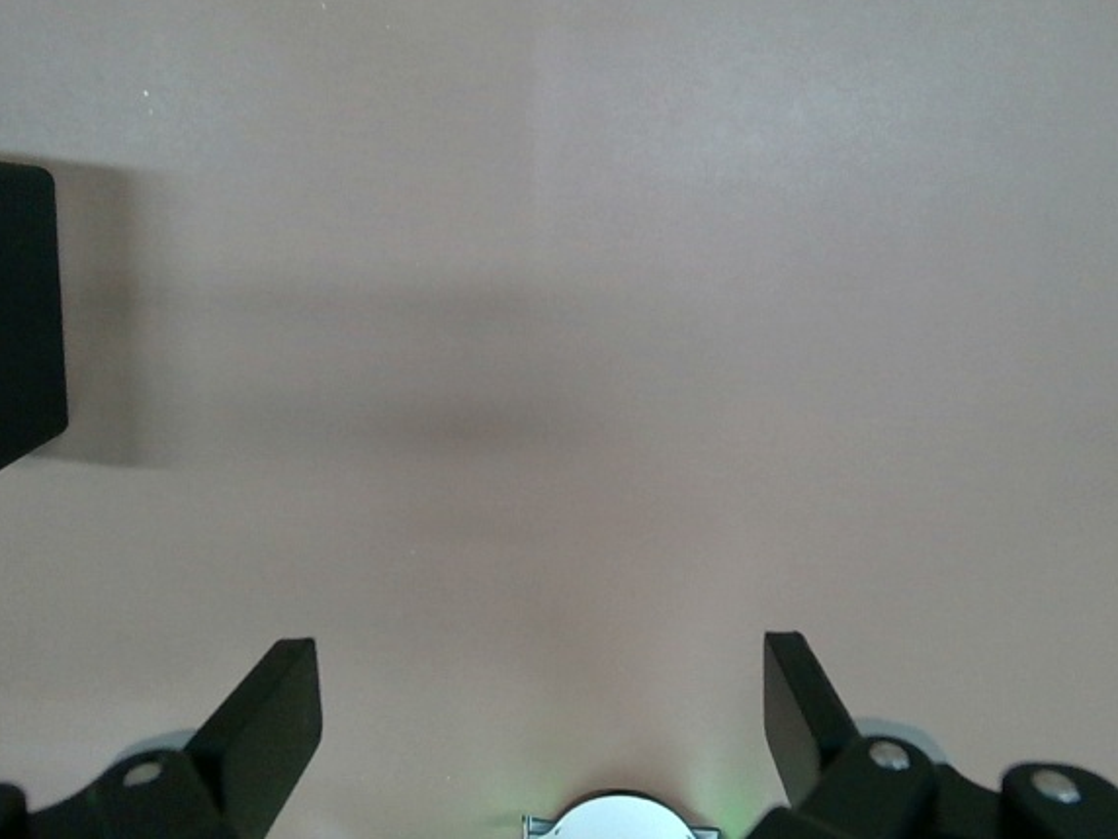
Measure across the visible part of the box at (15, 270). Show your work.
Real size ≈ 21.9 cm
Edges: (15, 163), (15, 460)
Size in pixels = 460 - 163 = 297 px
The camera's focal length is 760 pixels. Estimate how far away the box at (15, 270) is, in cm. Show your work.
Depth = focal length × real size / size in pixels = 760 × 21.9 / 297 = 56.0 cm
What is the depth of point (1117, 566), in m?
0.636
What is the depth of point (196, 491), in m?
0.657
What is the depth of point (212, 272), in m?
0.609
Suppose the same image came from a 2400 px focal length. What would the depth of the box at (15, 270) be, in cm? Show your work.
Depth = focal length × real size / size in pixels = 2400 × 21.9 / 297 = 177.0 cm
